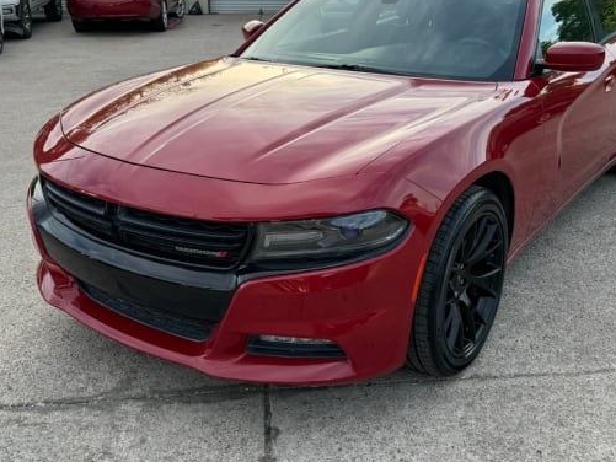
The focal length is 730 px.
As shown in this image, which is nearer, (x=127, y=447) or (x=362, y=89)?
(x=127, y=447)

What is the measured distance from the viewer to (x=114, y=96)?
3281 millimetres

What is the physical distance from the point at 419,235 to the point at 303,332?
0.49m

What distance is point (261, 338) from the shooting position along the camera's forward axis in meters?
2.39

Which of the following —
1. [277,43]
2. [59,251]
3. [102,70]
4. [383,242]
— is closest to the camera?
[383,242]

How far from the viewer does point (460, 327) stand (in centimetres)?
279

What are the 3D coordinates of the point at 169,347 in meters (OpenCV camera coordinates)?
(-0.46, 0.39, 2.50)

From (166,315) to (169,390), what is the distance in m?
0.42

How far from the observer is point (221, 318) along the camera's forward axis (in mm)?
2347

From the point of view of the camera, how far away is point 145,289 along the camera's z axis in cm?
244

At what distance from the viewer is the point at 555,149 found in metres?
3.37

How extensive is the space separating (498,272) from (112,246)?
1.53 metres

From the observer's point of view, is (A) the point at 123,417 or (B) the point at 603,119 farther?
(B) the point at 603,119

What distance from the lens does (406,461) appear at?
94.8 inches

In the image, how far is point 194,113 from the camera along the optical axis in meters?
2.87

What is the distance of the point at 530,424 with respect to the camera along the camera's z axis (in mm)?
2566

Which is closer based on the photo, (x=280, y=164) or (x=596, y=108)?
(x=280, y=164)

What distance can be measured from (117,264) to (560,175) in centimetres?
217

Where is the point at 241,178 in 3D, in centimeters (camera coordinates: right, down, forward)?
(-21, -17, 234)

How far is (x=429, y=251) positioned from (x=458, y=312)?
16.0 inches

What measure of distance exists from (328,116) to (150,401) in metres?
1.24

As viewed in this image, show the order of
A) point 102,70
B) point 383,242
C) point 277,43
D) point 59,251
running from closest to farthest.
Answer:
point 383,242
point 59,251
point 277,43
point 102,70

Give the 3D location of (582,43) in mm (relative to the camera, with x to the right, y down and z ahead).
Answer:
(1220, -834, 3175)
